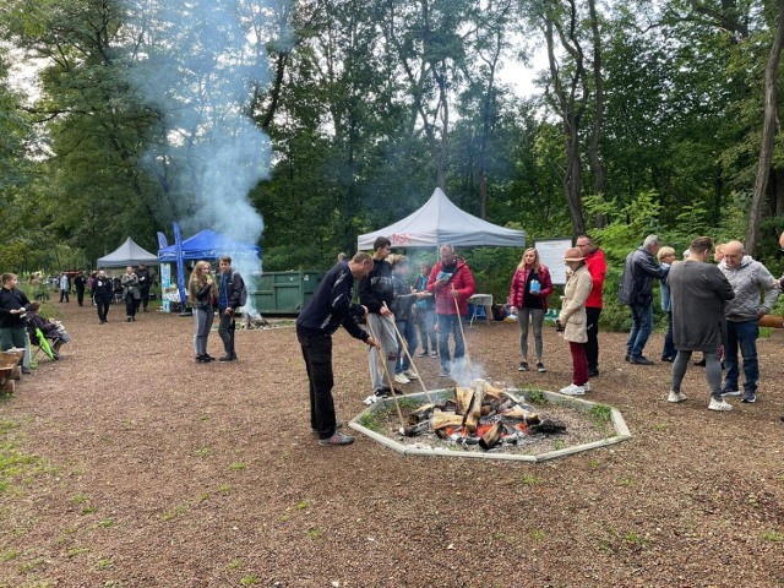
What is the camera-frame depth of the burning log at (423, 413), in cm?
536.7
